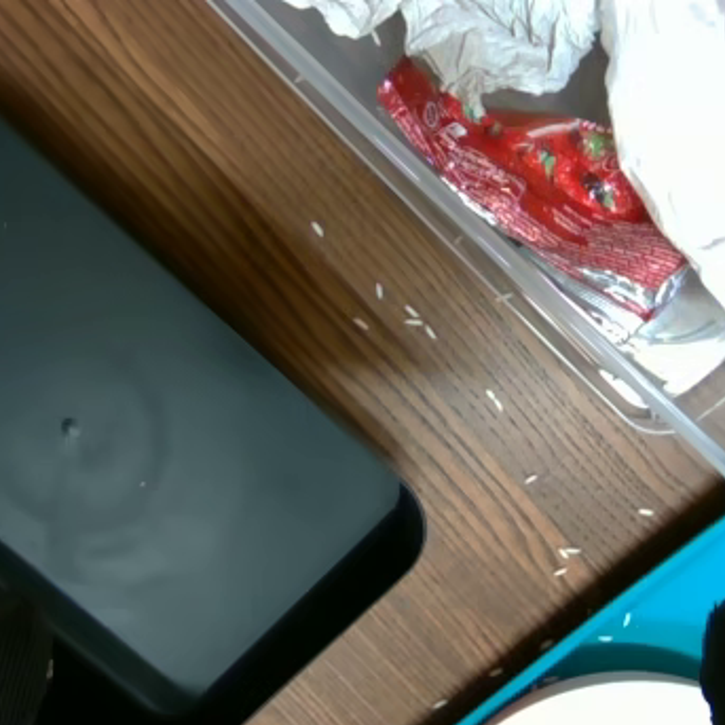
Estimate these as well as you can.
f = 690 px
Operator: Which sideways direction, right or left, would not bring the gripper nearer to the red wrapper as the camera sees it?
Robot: left
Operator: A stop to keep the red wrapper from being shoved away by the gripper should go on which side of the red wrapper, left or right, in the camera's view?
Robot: right
